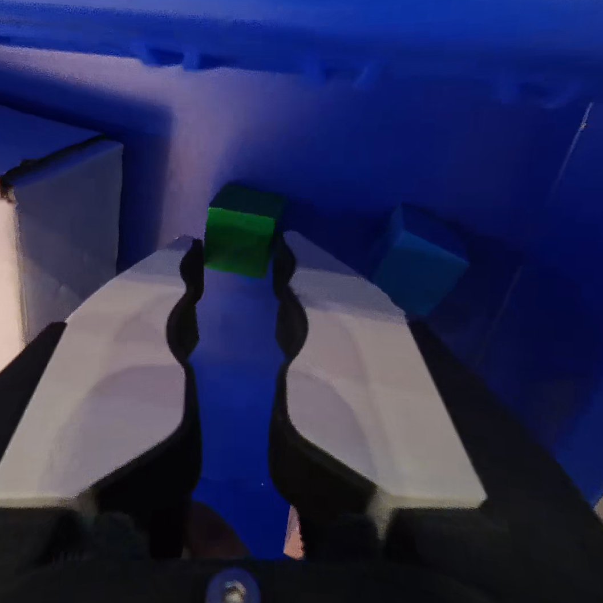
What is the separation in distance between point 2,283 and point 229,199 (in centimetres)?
6.6

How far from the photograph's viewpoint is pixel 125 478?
63mm

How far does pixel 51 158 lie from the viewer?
0.373 feet

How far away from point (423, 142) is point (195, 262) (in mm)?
72

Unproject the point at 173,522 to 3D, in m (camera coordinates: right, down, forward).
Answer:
(-0.033, 0.055, 0.115)

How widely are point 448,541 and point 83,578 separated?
4.4cm

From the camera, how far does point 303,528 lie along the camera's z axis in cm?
15.8

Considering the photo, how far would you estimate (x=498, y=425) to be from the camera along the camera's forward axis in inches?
3.08

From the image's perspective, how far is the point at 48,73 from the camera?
0.131m

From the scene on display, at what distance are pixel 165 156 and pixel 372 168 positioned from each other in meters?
0.065

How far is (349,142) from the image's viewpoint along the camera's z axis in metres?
0.135

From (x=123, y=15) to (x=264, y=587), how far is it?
0.058 metres

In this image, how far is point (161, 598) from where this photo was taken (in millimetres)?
49

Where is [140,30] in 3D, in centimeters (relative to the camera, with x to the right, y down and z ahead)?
(-1.6, -2.7, 4.2)

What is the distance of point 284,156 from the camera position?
0.138 meters

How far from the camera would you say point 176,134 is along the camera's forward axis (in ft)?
0.452

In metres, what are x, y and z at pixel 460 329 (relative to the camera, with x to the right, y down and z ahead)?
(0.052, 0.009, 0.164)
